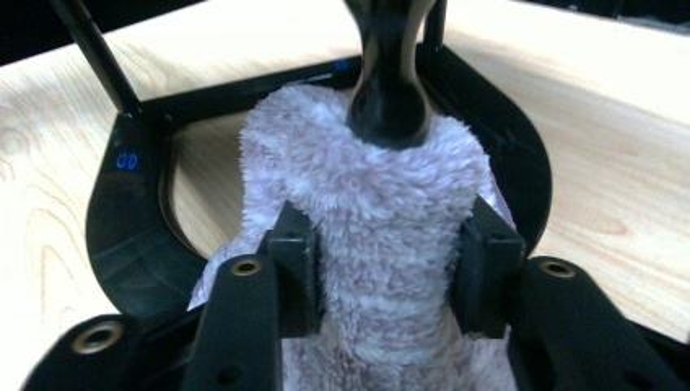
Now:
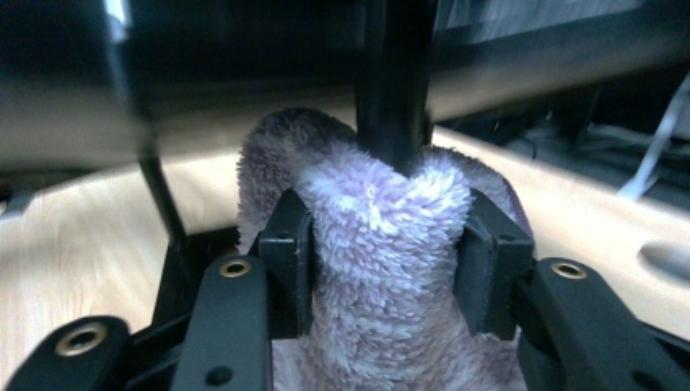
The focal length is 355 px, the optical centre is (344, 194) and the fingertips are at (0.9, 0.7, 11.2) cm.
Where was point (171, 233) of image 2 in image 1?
[119, 100]
